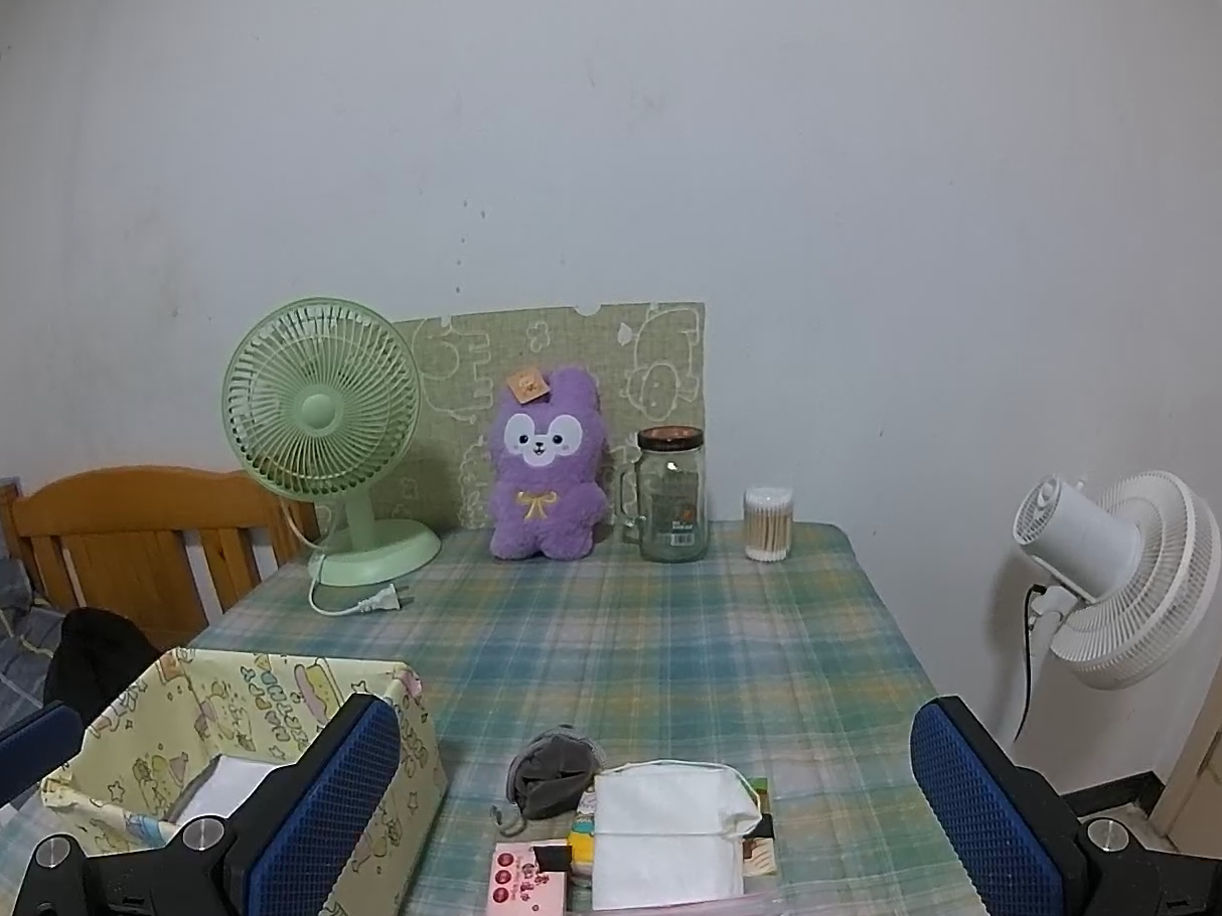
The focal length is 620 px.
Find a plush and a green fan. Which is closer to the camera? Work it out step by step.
Plush: at (550, 501), depth ≈ 68.7 cm
Green fan: at (320, 384), depth ≈ 54.6 cm
Comparison: 54.6 < 68.7
Closer: green fan
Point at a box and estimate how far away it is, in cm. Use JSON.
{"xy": [197, 706], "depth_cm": 33.3}
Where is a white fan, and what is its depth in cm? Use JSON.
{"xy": [1131, 556], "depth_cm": 58.4}
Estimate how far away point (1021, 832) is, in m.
0.068
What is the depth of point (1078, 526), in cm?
59.4
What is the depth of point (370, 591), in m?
0.638
